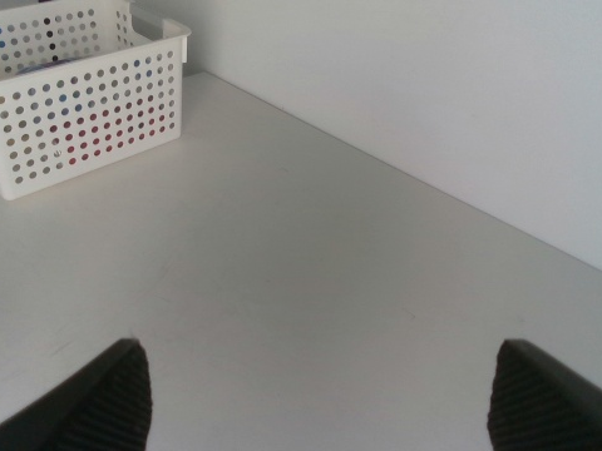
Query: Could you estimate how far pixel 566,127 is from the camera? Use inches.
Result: Its depth is about 22.5 inches.
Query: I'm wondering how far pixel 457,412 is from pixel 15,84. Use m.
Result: That's roughly 0.486 meters.
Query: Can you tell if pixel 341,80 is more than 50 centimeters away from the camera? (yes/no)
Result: yes
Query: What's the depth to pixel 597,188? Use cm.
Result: That's 57.8 centimeters.
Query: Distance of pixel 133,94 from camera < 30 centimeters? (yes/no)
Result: no
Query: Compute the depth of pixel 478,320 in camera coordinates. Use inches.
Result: I'd estimate 21.1 inches.
